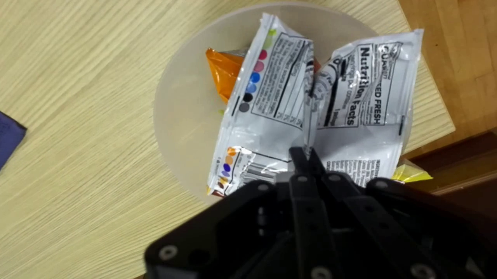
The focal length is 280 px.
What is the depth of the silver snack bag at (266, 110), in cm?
16.2
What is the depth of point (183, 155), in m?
0.27
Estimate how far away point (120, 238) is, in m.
0.44
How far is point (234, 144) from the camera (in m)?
0.17
